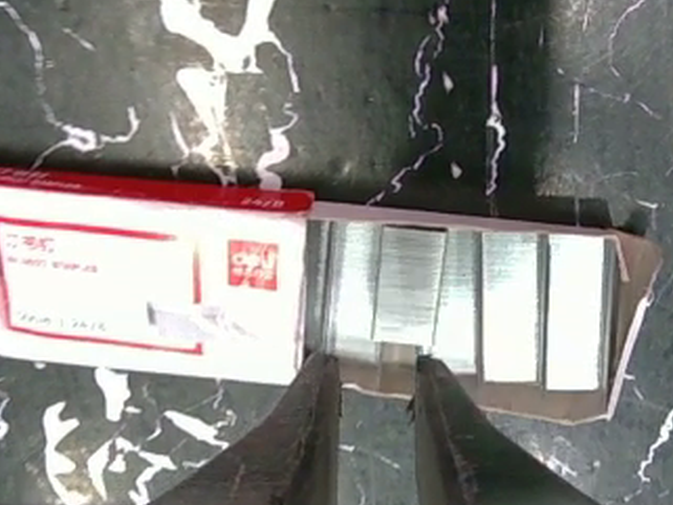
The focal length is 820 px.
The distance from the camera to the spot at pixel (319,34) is 0.150 metres.
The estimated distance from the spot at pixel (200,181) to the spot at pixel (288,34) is 0.035 metres.
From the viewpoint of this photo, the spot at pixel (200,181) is 0.165 metres away.
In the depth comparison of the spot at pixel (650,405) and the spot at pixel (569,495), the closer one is the spot at pixel (569,495).
